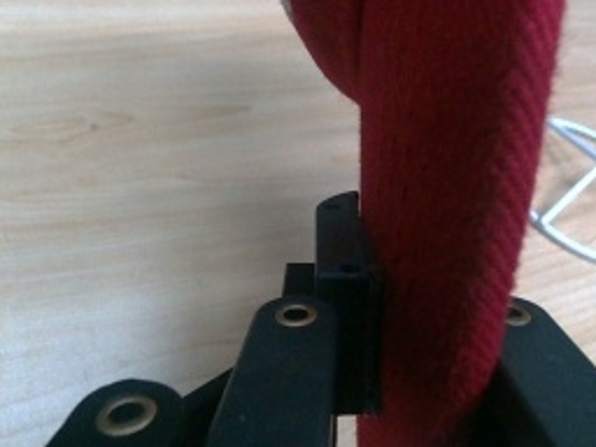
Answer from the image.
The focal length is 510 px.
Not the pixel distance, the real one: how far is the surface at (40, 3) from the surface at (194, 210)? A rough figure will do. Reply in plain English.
The actual distance between the surface at (40, 3) and the surface at (194, 210) is close to 201 mm.
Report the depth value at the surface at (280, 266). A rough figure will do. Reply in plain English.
The estimated depth of the surface at (280, 266) from the camera is 252 mm.
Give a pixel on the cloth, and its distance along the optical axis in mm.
(450, 173), 62 mm
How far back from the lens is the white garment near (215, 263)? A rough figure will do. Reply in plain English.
No white garment in view, so I can't say.
